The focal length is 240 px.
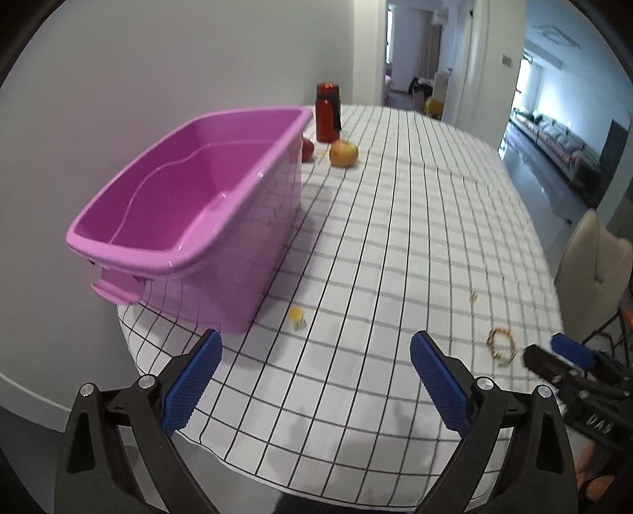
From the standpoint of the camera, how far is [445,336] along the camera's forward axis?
29.4 centimetres

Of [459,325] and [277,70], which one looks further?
[277,70]

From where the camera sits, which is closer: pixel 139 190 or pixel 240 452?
pixel 240 452

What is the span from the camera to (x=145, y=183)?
30.2 cm

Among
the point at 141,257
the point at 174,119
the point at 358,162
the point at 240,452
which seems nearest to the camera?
the point at 141,257

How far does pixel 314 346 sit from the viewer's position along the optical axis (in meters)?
0.296

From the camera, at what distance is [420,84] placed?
315.0 centimetres

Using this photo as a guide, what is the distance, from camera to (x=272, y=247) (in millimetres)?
330

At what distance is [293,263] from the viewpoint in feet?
1.249

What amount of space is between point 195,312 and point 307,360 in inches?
5.76

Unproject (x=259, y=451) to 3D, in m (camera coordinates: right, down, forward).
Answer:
(-0.065, 0.212, 0.211)

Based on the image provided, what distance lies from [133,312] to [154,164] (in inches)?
9.88

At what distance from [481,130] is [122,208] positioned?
2471mm

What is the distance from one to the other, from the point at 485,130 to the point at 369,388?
2.377 m

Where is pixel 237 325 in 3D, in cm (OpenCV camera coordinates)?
(-9.7, 7.5, 28.0)

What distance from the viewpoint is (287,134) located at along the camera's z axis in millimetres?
264

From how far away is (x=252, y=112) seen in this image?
0.365 metres

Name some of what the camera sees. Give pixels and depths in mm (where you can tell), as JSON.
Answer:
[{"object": "red apple", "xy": [307, 149]}, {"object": "pink tub", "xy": [190, 206], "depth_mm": 423}, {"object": "cream chair", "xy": [594, 269]}, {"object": "yellowish apple", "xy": [343, 153], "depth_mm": 522}, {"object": "red bottle", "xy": [327, 113], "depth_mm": 587}, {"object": "small yellow trinket", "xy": [297, 316], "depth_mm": 322}]
